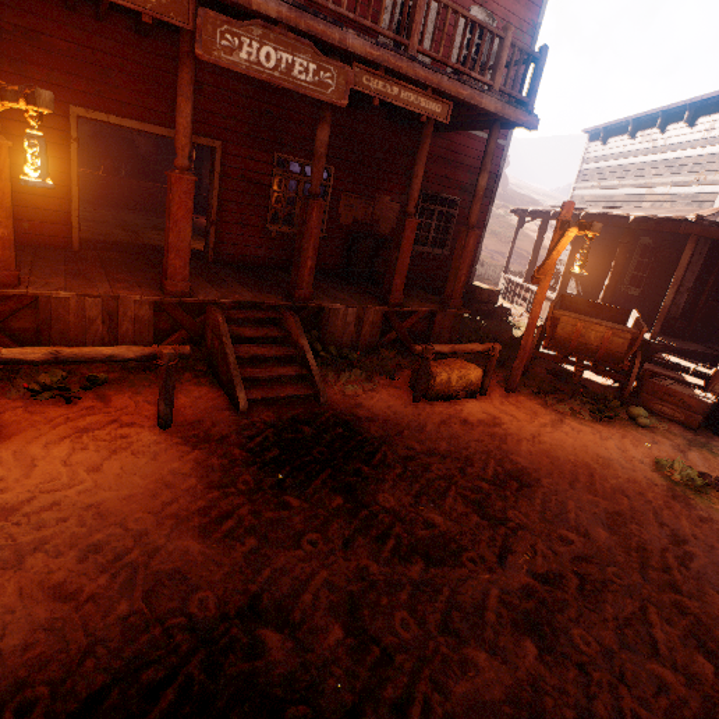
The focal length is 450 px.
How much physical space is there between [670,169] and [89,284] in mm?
15228

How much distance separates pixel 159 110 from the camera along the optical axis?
787cm

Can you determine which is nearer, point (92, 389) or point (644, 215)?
point (92, 389)

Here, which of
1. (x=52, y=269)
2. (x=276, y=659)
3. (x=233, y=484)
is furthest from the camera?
(x=52, y=269)

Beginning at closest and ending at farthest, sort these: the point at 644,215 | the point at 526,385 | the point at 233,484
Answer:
1. the point at 233,484
2. the point at 526,385
3. the point at 644,215

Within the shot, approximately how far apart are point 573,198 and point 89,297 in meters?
18.4

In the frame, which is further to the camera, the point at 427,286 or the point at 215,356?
the point at 427,286

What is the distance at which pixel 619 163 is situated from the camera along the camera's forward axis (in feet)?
50.6

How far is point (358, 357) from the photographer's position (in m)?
8.33

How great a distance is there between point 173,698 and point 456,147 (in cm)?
1212

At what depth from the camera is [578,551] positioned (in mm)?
4309

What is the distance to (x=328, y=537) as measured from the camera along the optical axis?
3.88m

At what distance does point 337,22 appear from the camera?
5.78m

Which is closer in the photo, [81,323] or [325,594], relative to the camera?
[325,594]

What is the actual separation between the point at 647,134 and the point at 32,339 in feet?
57.0

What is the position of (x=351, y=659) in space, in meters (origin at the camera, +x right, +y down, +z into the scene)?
(-0.05, 1.93, 2.89)

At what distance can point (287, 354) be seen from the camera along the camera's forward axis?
661cm

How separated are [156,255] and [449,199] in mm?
7642

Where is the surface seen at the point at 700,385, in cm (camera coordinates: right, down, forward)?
(666, 50, 859)

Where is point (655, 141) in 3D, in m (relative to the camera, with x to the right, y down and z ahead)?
(9.30, -6.84, 13.75)

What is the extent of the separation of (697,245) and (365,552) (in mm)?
12562

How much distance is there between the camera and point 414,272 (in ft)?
40.2

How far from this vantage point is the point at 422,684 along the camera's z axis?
2780mm
